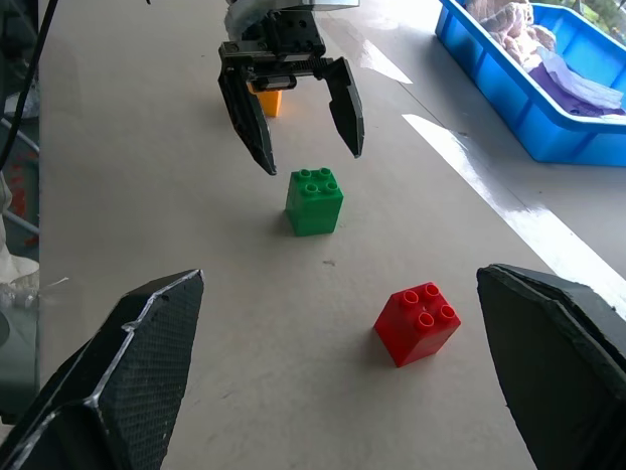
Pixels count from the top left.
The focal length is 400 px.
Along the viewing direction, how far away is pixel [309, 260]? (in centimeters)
27.7cm
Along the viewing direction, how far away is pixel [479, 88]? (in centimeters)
52.2cm
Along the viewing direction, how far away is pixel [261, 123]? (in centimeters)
26.4cm
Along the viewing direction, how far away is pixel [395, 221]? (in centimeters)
32.3cm
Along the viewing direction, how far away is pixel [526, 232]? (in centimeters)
34.9cm
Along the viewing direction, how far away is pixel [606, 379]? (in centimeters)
5.8cm
